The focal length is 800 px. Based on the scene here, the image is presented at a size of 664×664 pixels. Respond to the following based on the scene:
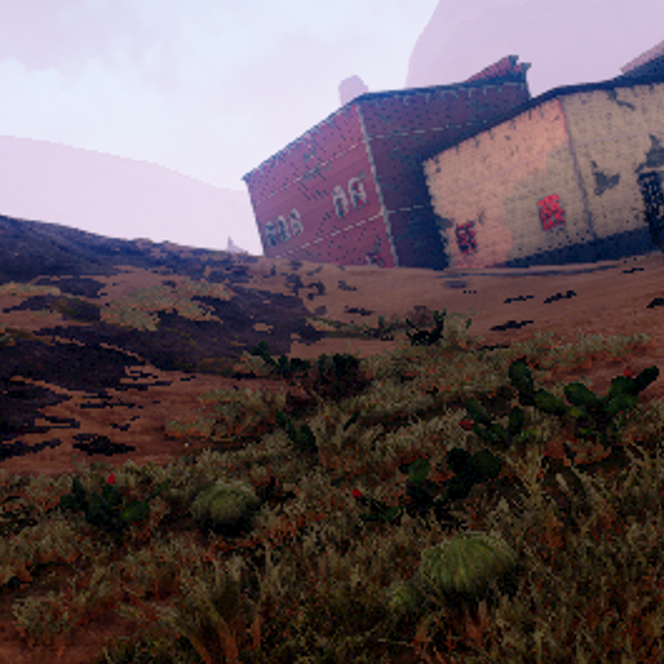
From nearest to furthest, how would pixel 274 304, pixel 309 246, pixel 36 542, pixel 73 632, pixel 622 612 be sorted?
pixel 622 612 → pixel 73 632 → pixel 36 542 → pixel 274 304 → pixel 309 246

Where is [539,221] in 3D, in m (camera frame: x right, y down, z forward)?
(9.16, -4.92, 35.04)

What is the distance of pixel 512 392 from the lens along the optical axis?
657 centimetres

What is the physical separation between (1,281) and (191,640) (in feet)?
58.4

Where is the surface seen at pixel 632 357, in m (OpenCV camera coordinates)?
(2.52, 0.20, 6.72)

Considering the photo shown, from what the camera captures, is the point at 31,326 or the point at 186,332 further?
the point at 186,332

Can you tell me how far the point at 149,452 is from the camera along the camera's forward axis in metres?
6.71

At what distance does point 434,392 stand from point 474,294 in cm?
1453

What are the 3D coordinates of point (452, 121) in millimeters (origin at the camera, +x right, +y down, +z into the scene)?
(6724, -11837, 44238)

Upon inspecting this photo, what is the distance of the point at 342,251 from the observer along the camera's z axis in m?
46.4

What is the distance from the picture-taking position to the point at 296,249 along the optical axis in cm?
5134

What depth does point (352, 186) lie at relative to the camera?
1720 inches

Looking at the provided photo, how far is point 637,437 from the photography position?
4.08 m

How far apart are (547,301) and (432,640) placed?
14.4m

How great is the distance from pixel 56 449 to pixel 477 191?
33620mm

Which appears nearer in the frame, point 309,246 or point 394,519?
point 394,519

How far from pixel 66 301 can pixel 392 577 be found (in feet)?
43.3

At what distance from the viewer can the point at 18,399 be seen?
784cm

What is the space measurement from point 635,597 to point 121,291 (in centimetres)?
1865

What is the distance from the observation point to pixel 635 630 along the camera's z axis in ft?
7.09

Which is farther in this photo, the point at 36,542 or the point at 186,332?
the point at 186,332

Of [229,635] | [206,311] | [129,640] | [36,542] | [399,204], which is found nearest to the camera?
[229,635]

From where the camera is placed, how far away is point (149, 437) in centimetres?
744
